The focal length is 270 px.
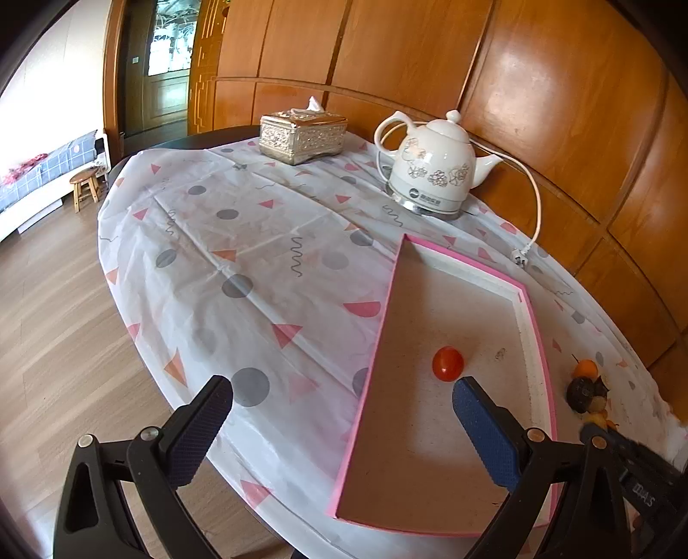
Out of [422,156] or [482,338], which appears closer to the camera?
[482,338]

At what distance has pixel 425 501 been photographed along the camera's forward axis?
139mm

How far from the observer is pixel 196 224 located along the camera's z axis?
0.291m

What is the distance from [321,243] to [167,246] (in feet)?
0.617

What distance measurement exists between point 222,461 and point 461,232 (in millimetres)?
432

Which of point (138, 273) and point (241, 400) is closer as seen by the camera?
point (241, 400)

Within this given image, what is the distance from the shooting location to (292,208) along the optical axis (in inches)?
13.95

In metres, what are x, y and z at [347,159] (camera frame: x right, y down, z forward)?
(0.013, -0.319, 0.542)

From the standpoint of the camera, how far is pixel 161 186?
0.345m

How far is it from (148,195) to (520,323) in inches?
22.84

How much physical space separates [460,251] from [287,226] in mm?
248

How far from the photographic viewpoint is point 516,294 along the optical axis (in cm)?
30.2

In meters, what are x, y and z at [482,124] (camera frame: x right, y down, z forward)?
(0.288, -0.358, 0.397)

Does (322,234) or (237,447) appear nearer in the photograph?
(237,447)

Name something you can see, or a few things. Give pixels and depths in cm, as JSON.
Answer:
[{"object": "pink-rimmed tray", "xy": [531, 327], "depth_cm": 25.4}, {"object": "silver tissue box", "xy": [302, 136], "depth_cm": 44.5}, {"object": "white floral kettle", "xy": [434, 170], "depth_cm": 37.2}]

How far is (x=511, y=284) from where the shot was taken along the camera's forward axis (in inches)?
11.86

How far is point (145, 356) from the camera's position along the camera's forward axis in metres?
0.196

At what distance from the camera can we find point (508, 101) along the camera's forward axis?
33.0 cm
